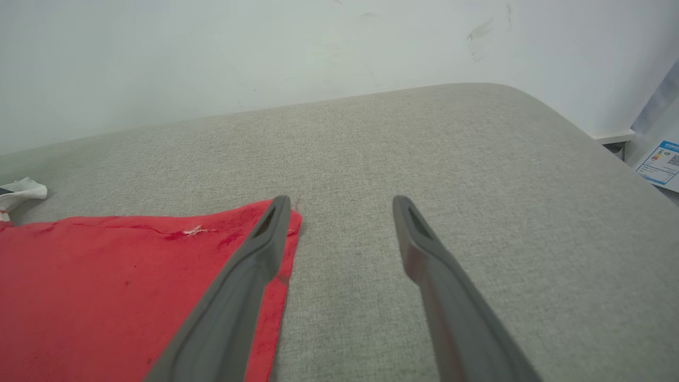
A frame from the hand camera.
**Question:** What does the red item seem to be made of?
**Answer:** It looks like fabric.

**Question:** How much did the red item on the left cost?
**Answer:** Can't tell from the photo.

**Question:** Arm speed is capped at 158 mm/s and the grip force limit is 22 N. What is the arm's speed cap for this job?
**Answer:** 158 mm/s

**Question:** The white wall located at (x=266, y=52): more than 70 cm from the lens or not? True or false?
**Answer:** False

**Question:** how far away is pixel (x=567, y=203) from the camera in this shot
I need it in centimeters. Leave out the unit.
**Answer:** 19.4

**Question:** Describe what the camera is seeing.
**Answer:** Two dark gripper fingers reach over a grey surface with a red cloth on the left, a pale wall behind, and a white and blue label at the right edge.

